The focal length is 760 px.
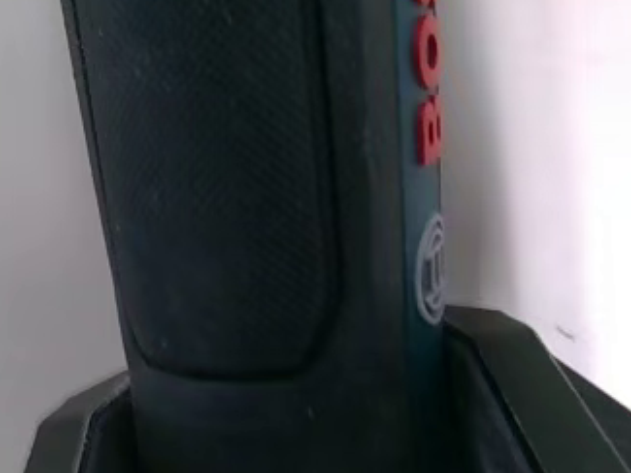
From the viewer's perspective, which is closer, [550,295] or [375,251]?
[375,251]

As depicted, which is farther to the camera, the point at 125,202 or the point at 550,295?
the point at 550,295

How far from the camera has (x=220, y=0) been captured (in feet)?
0.21

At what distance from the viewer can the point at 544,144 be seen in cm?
9.7

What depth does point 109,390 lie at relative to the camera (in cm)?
8.1

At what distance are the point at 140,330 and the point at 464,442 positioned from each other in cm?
3.6

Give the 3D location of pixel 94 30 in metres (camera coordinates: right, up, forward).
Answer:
(-0.019, 0.018, 0.067)

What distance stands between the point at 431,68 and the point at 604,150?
3.4 cm

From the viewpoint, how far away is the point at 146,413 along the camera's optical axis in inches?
3.01

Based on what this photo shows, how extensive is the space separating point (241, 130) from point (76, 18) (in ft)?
0.06

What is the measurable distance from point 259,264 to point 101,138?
19mm

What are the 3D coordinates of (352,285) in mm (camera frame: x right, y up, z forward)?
(3, -4, 69)

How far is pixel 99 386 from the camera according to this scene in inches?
3.25

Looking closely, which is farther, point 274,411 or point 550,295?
point 550,295

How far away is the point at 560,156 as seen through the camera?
9.7cm

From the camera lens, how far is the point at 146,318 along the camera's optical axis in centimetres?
7.3

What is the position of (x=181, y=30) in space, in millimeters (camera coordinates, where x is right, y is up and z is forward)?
(-11, 17, 64)

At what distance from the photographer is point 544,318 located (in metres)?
0.10

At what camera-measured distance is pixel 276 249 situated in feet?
0.22

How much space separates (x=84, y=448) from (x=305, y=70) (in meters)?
0.04
